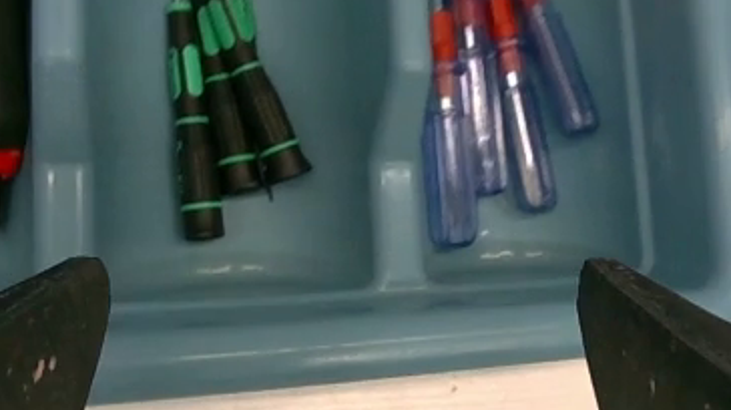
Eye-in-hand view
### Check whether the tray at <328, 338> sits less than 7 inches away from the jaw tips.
Yep

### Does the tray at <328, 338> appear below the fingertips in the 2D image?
Yep

